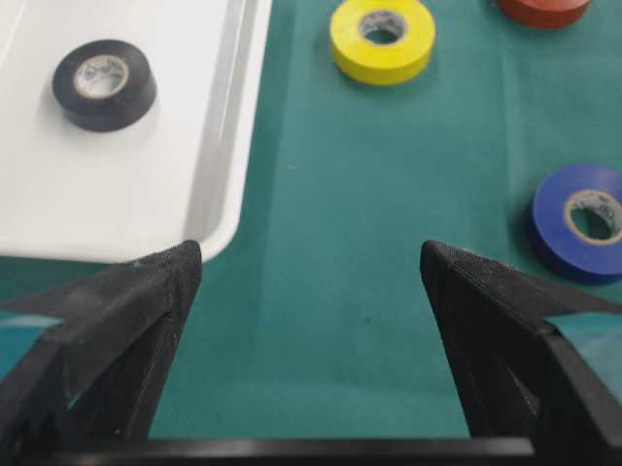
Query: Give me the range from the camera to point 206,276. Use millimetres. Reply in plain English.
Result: In this image, the depth of point 206,276 is roughly 383 millimetres.
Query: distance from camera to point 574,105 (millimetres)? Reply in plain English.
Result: In this image, the depth of point 574,105 is roughly 432 millimetres.
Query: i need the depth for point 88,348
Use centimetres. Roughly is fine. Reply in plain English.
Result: The camera sees point 88,348 at a depth of 10 centimetres.
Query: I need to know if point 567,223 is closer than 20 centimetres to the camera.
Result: no
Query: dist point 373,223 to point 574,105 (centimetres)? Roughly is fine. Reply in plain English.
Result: The real-world distance between point 373,223 and point 574,105 is approximately 17 centimetres.
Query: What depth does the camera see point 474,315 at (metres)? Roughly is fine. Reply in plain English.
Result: From the lens, point 474,315 is about 0.13 metres away.
